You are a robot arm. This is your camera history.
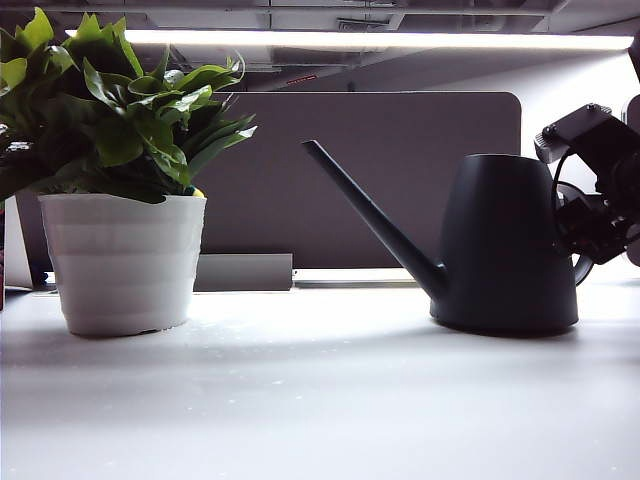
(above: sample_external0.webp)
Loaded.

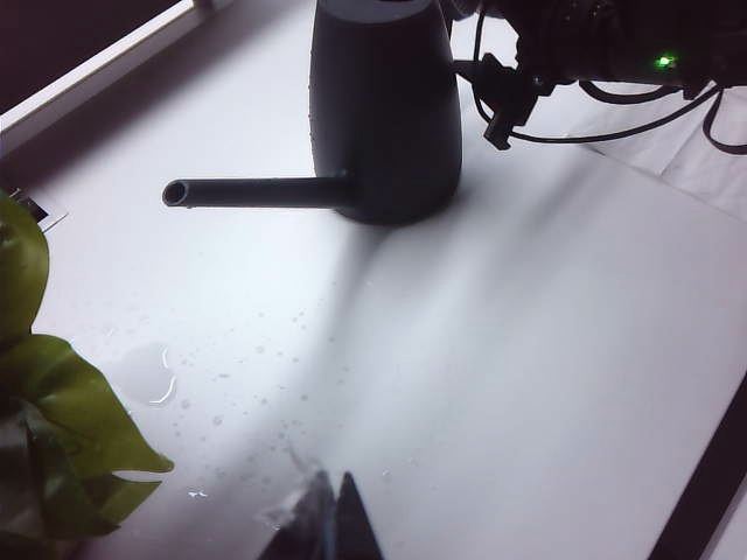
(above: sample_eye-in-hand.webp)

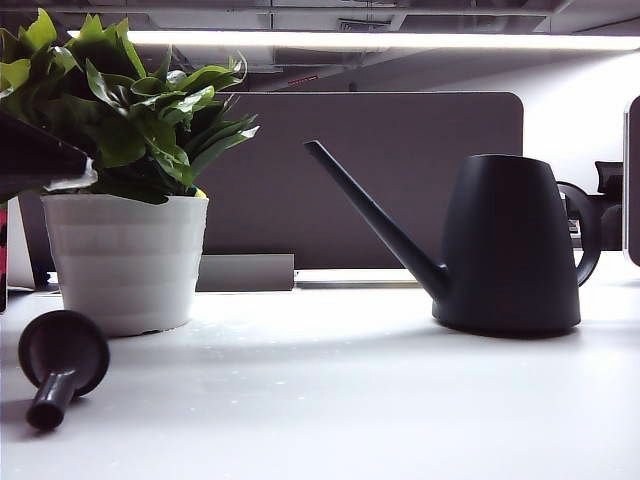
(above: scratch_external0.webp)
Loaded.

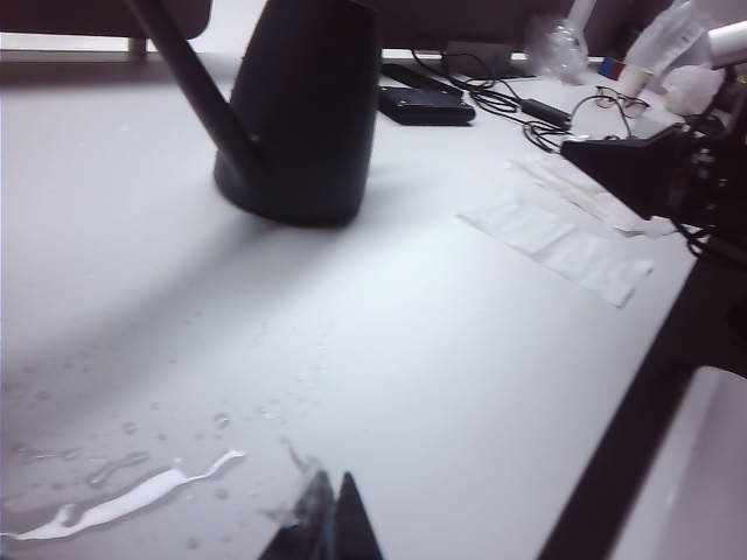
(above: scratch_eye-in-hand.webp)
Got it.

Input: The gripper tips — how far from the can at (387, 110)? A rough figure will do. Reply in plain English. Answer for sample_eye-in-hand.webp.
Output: The distance from the fingertips to the can at (387, 110) is 330 mm.
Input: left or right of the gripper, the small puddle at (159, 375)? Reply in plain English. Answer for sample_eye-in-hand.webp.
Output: In the photo, the small puddle at (159, 375) is found to the left of the gripper.
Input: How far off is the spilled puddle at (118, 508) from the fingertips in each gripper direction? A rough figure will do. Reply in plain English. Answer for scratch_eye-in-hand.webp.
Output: In the end effector's own frame, reaching the spilled puddle at (118, 508) takes a move of 101 mm left, 110 mm down and 81 mm forward.
